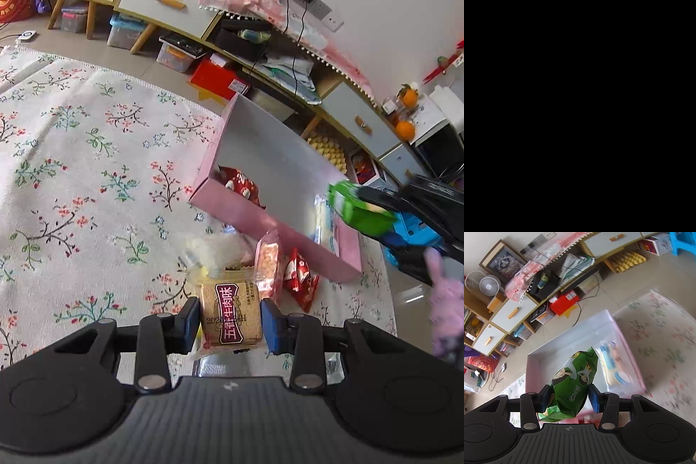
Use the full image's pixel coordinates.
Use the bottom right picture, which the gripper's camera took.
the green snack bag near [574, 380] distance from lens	12.2 cm
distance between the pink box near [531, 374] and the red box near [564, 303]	77.7 cm
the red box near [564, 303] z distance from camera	98.8 cm
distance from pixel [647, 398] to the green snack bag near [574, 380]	15.3 cm
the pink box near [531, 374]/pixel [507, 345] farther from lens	pixel [507, 345]
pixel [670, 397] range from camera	17.3 cm
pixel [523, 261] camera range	85.7 cm
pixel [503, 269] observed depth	83.8 cm
